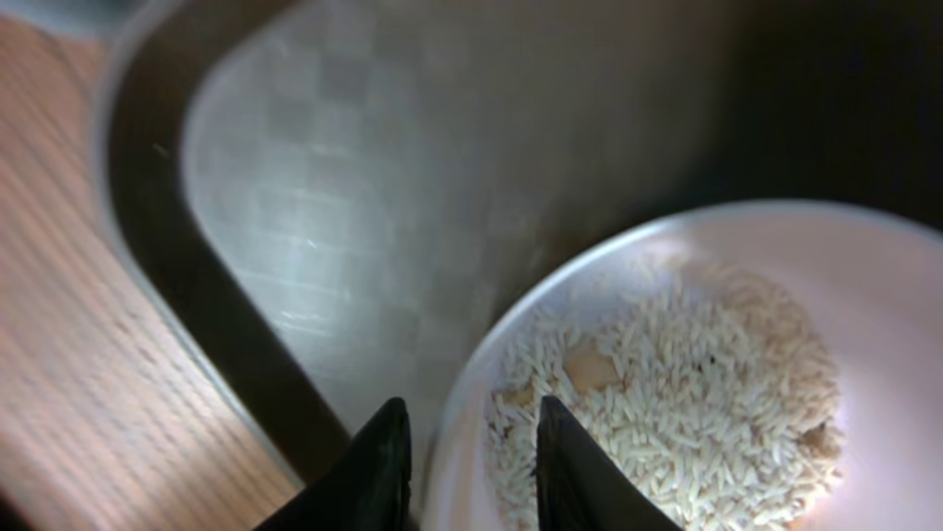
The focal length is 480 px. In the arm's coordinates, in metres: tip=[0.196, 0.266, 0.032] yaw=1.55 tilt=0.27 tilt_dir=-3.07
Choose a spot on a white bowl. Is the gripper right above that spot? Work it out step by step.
White bowl: pixel (889, 337)
Spot straight below the gripper: (470, 379)
Error right in the picture ≈ 0.099 m
Error up in the picture ≈ 0.015 m
Picture right, in the arm's axes = (cos(yaw), sin(yaw)) = (cos(1.55), sin(1.55)) = (0.021, 1.000)
Picture up, in the arm's axes = (-sin(yaw), cos(yaw)) = (-1.000, 0.021)
Move = error right · picture right + error up · picture up = 0.099 · (0.021, 1.000) + 0.015 · (-1.000, 0.021) = (-0.013, 0.099) m
Goal = tip + move = (0.196, 0.266) + (-0.013, 0.099) = (0.183, 0.365) m
Distance to move = √((-0.013)² + 0.099²) = 0.100 m
Lined up (within 0.02 m)? 0.100 ≥ 0.02, so no
